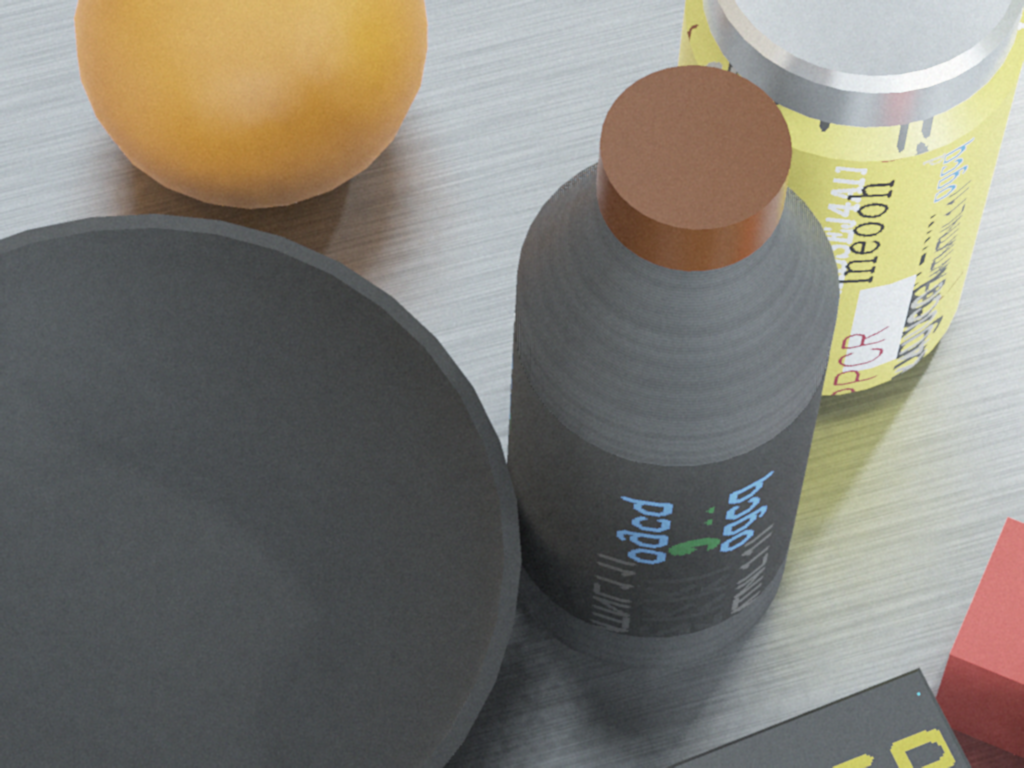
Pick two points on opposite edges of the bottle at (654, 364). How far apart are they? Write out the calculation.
True span ~ 5.2 cm
Edge pixels: (513, 341), (821, 392)
Apparent span = sqrt((821 - 513)**2 + (392 - 341)**2) = 312 px
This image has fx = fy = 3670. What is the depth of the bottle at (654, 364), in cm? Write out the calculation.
Distance = focal length * true span / apparent span = 3670 * 5.2 / 312 = 61.2 cm
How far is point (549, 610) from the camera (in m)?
0.677
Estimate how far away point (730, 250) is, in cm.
57.1
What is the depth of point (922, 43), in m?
0.616
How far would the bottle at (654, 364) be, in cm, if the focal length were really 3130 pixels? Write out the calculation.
Distance = focal length * true span / apparent span = 3130 * 5.2 / 312 = 52.2 cm
